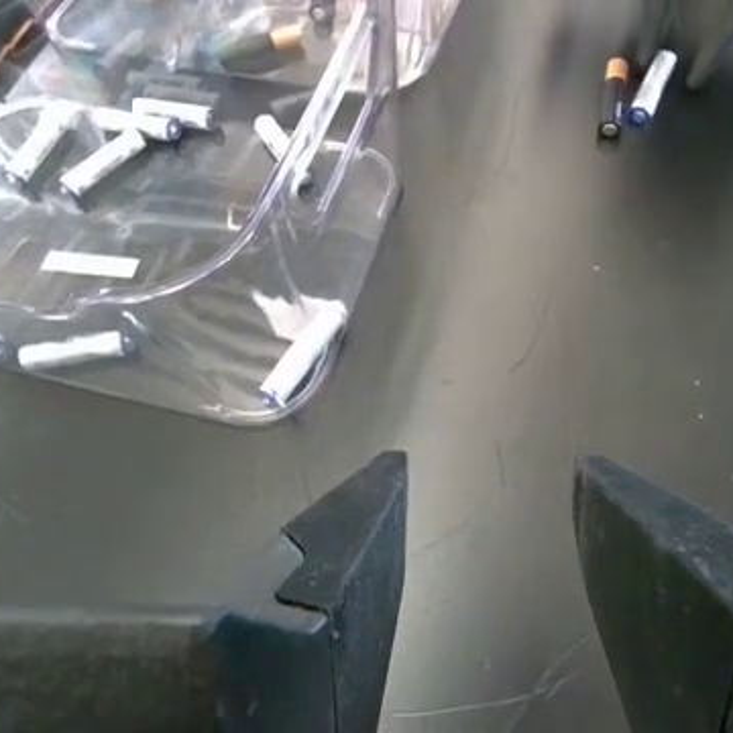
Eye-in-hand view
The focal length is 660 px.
(1) How far is it from the fingertips to the bins near <182, 224>? Report lengths in millimetres. A rough figure will do.
Solution: 248
